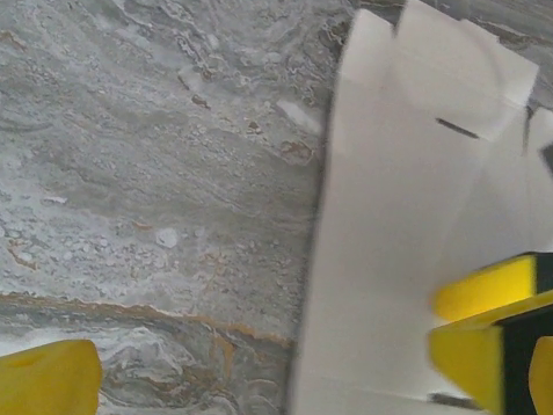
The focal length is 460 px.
[request] The surface at (x=285, y=30) nearer to the lens than the surface at (x=430, y=368)? Reply YES or NO.
[reply] NO.
[request] The surface at (x=427, y=410) is how far from the camera? A rough figure will do.
[reply] Around 256 mm.
[request] Estimate the distance between the camera and the surface at (x=164, y=300). A rough figure will do.
[reply] About 223 mm.
[request] From the camera, how far is the surface at (x=223, y=139)? A rough figure will do.
[reply] It's 262 mm away.
[request] Between the surface at (x=285, y=30) and the surface at (x=183, y=116), what's the distance? A rough figure will do.
[reply] Somewhere around 103 mm.
